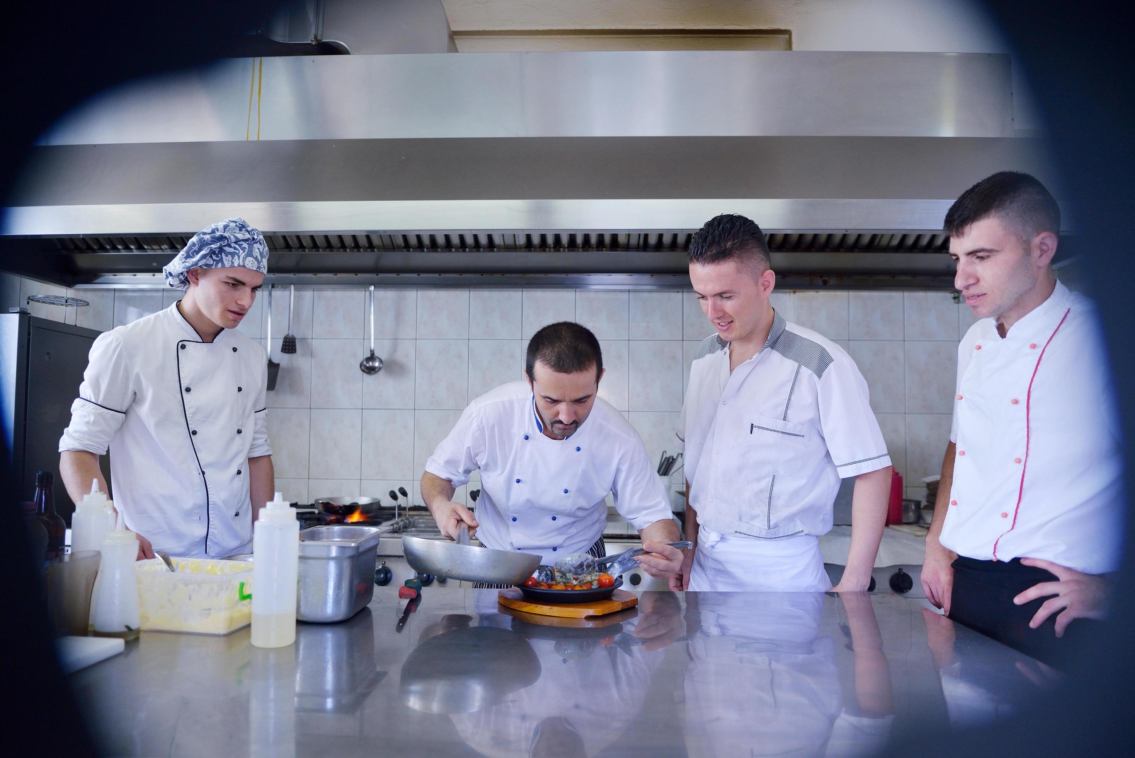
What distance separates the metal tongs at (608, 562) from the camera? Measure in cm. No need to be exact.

155

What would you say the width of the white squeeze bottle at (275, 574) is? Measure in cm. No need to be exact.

7

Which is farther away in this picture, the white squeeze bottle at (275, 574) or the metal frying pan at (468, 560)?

metal frying pan

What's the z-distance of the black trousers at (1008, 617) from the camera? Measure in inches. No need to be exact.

50

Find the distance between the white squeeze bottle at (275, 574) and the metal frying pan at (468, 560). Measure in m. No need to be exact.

0.31

